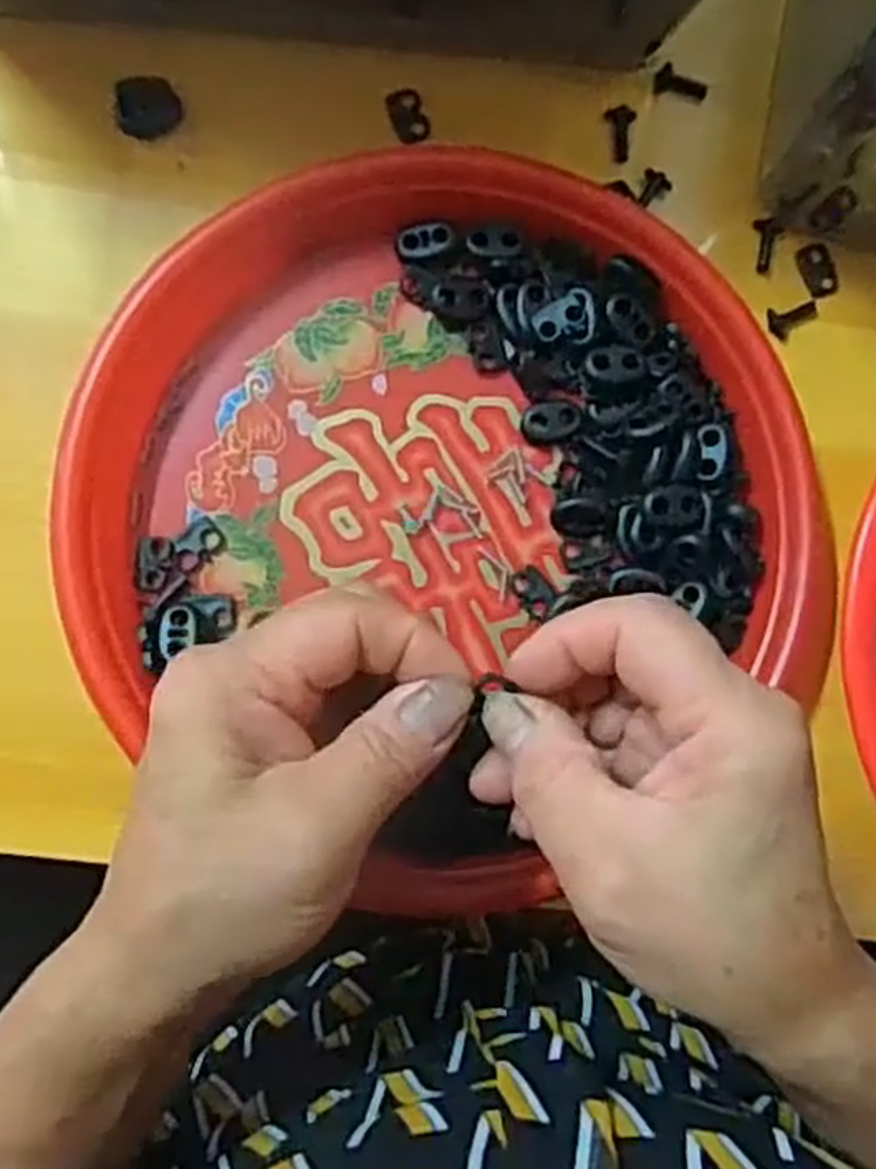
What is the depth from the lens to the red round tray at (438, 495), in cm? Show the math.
Edges: (47, 539), (835, 539)
Actual size across the view ≈ 25.9 cm
Size in pixels = 835 - 47 = 788 px
Focal length ≈ 1060 px
Distance from the camera = focal length × actual size / size in pixels = 1060 × 25.9 / 788 = 34.8 cm
